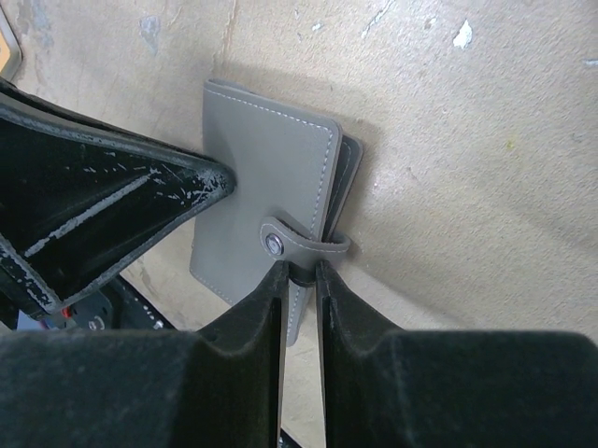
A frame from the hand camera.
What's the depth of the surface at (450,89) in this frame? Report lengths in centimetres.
12.0 cm

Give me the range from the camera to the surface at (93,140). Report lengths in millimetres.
119 mm

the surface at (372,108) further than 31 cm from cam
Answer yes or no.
no

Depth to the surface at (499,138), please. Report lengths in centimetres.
11.7 cm

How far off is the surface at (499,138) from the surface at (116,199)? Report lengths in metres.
0.132 m

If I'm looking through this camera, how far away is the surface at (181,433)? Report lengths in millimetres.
35 mm

